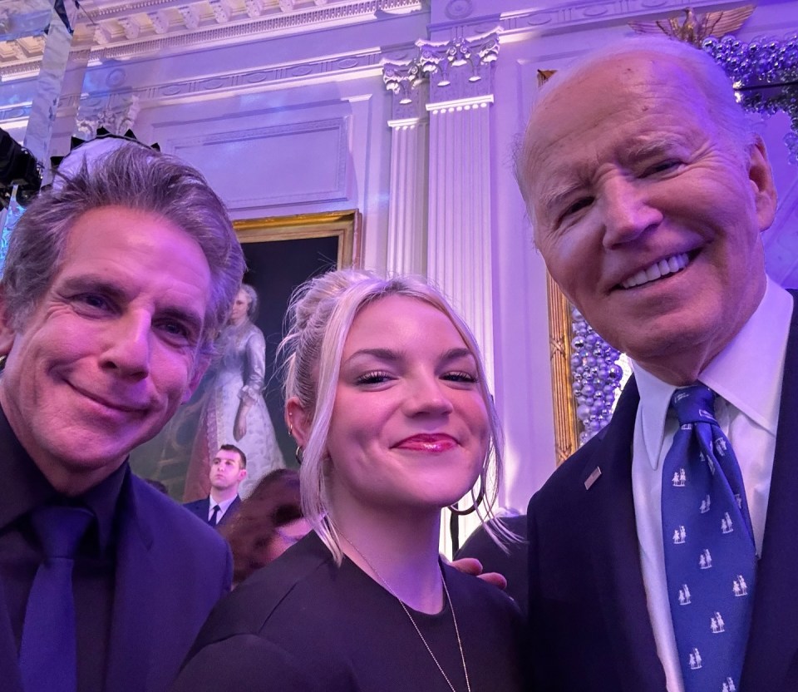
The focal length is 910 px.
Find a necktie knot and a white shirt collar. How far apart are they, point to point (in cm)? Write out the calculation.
Necktie knot: at (61, 529), depth ≈ 78.9 cm
White shirt collar: at (731, 372), depth ≈ 77.7 cm
Gap in the image plane ≈ 59.5 cm
Depth gap = 78.9 - 77.7 = 1.2 cm
Total distance = √(gap in the image plane² + depth gap²) = √(59.5² + 1.2²) = 59.5 cm
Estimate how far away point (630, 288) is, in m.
0.794
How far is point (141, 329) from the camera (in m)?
0.811
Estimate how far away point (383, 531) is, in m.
0.817
